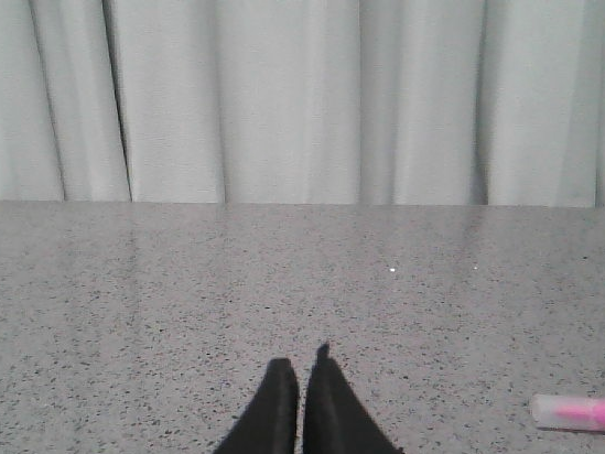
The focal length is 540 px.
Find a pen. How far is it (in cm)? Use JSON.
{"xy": [595, 414], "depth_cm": 26.1}
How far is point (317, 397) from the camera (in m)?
0.09
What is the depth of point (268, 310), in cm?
37.7
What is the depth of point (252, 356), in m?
0.32
